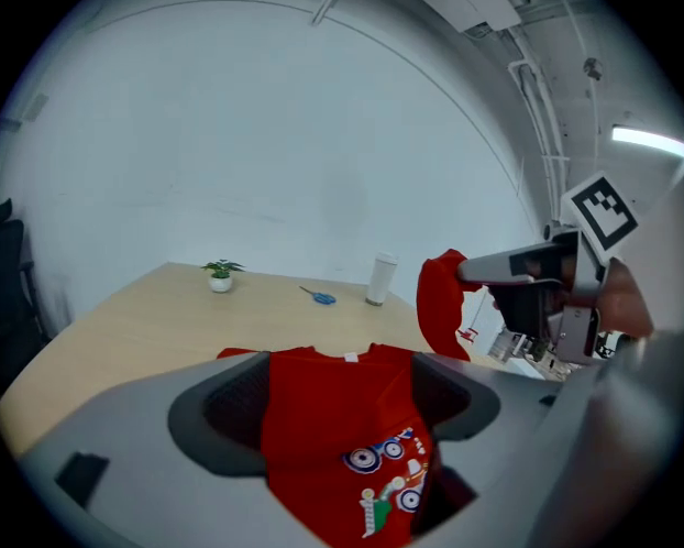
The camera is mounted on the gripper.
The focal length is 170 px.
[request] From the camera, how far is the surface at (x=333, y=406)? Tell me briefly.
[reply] The depth of the surface at (x=333, y=406) is 16cm.
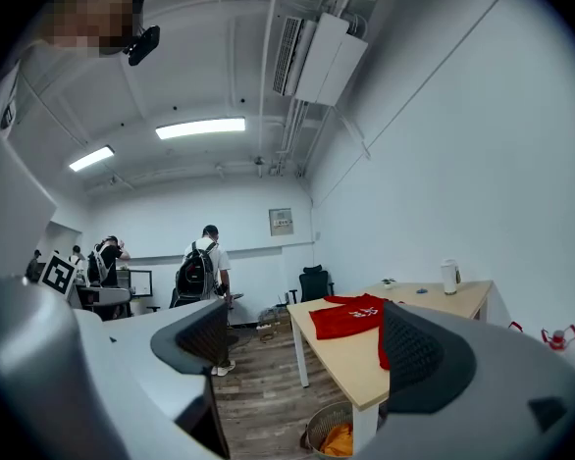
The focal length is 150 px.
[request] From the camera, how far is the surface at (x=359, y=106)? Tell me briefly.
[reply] The depth of the surface at (x=359, y=106) is 129cm.
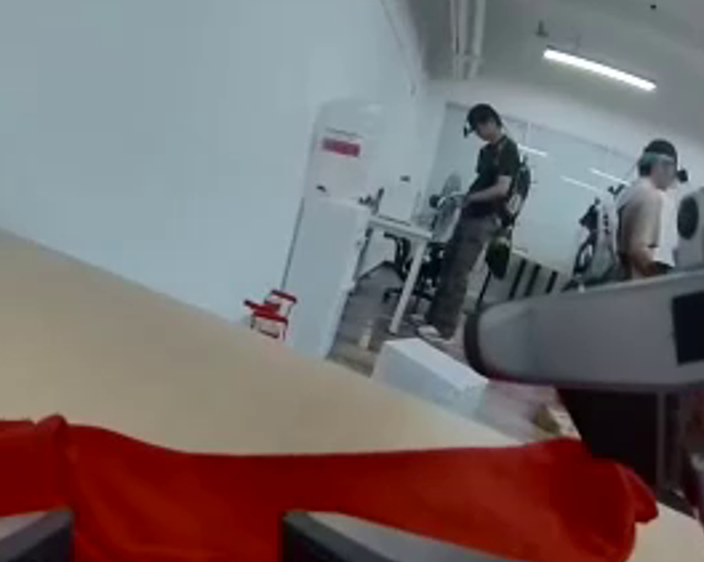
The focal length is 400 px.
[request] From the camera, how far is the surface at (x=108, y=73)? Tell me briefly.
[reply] The depth of the surface at (x=108, y=73) is 66cm.
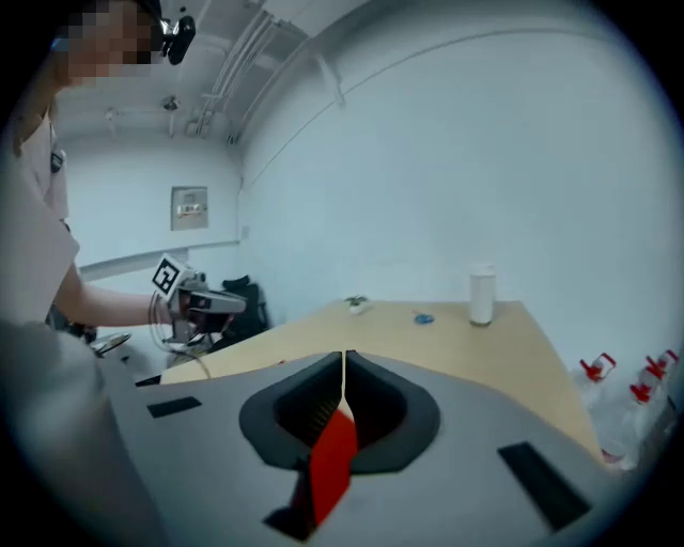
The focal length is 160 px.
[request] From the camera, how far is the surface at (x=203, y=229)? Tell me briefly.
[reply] The depth of the surface at (x=203, y=229) is 152cm.
